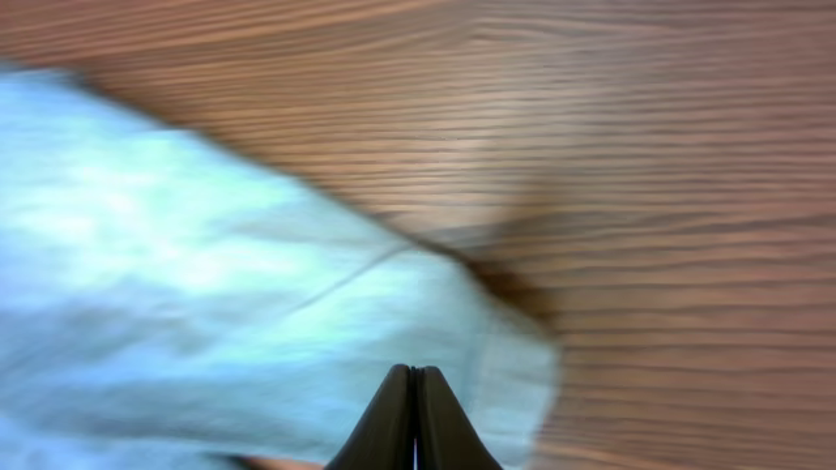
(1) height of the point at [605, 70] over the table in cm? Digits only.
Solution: 0.0
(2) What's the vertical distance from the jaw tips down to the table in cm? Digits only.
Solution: 12.5
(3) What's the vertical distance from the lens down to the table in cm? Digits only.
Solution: 21.1
